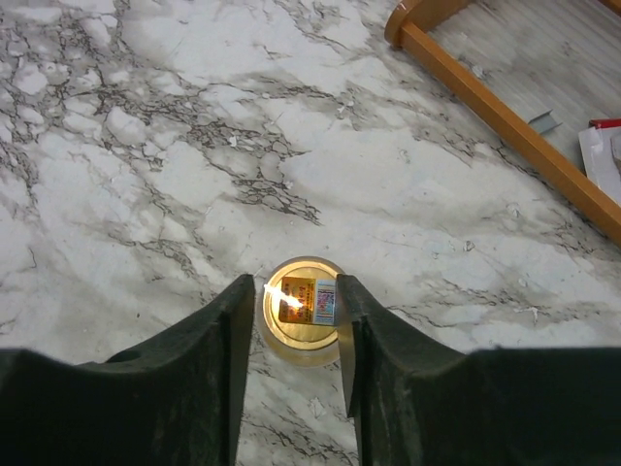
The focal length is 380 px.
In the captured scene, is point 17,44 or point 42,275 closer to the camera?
point 42,275

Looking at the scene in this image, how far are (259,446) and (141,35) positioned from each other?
0.32 m

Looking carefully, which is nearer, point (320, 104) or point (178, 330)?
point (178, 330)

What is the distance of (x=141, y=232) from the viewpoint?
25.9 centimetres

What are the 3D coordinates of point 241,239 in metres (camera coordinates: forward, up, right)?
(0.258, -0.003, -0.048)

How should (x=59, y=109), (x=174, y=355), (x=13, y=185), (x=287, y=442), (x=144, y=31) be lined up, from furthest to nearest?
(x=144, y=31) → (x=59, y=109) → (x=13, y=185) → (x=287, y=442) → (x=174, y=355)

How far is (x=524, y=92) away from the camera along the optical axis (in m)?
0.30

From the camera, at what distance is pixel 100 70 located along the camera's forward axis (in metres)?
0.30

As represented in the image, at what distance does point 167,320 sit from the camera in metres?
0.24

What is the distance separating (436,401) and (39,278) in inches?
11.07

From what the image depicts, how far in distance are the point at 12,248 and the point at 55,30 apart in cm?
19.0

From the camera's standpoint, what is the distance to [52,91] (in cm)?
29.6

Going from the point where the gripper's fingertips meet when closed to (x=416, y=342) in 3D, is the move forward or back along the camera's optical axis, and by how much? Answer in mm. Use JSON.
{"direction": "back", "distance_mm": 68}

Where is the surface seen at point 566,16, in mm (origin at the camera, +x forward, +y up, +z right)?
(323, 187, 217)

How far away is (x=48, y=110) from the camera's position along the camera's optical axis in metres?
0.29

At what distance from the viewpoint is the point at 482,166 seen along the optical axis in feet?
0.91

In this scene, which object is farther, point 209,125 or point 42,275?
point 209,125

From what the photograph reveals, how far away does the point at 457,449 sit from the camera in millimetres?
40

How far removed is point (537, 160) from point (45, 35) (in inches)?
15.59

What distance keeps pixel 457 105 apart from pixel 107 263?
28.0cm

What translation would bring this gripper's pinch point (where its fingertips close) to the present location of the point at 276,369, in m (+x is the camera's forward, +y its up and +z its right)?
(0.083, -0.063, -0.015)

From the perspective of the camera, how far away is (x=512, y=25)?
321mm

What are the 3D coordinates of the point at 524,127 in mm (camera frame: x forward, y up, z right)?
(254, 72, 142)

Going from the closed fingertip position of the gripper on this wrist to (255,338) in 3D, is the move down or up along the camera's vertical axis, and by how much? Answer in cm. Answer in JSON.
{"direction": "down", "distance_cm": 4.6}

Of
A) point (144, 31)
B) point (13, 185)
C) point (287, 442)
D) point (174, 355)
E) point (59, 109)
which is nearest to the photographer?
point (174, 355)

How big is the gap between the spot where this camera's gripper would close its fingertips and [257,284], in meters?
0.10

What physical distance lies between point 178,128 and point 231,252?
10.7cm
